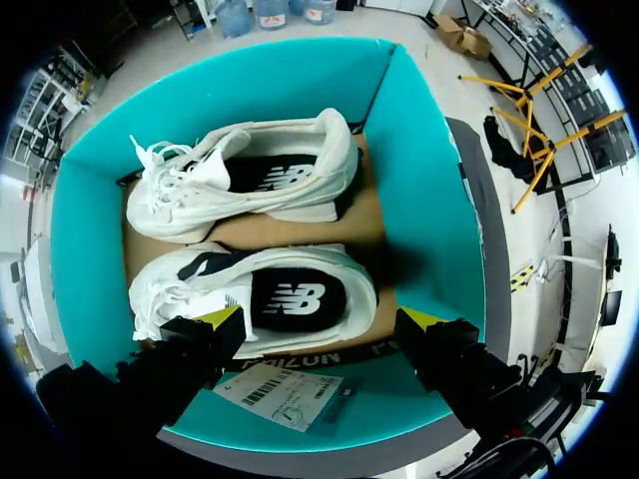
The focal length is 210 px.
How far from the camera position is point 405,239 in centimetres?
19.2

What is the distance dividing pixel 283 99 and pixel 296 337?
0.21 m

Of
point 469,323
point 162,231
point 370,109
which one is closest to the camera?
point 469,323

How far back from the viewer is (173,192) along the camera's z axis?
14.4cm

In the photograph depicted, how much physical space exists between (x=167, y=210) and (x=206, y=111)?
0.10 meters

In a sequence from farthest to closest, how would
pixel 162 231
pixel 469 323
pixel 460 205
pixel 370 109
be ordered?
pixel 370 109, pixel 162 231, pixel 460 205, pixel 469 323

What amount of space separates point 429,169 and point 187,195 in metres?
0.18

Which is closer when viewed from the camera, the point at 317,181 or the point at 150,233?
the point at 317,181

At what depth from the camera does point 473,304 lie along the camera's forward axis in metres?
0.10

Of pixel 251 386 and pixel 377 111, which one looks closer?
pixel 251 386

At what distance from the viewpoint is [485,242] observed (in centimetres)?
26.0

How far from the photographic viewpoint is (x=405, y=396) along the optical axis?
12.1 cm

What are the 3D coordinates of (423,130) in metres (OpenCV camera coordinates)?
(0.074, -0.076, 0.127)

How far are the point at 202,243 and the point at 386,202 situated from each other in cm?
22.2

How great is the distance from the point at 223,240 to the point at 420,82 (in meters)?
0.26

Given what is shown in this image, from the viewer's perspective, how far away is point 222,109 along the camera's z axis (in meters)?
0.16

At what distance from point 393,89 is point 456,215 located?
0.12 m

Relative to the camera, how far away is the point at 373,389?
13.9cm

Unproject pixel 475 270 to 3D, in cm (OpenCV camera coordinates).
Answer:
(9.0, 2.1, 9.8)

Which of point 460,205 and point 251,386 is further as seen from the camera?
point 251,386

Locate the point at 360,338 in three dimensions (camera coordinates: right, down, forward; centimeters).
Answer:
(4.8, 12.4, 23.0)

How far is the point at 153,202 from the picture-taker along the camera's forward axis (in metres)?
0.16

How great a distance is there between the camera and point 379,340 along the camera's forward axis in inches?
9.07
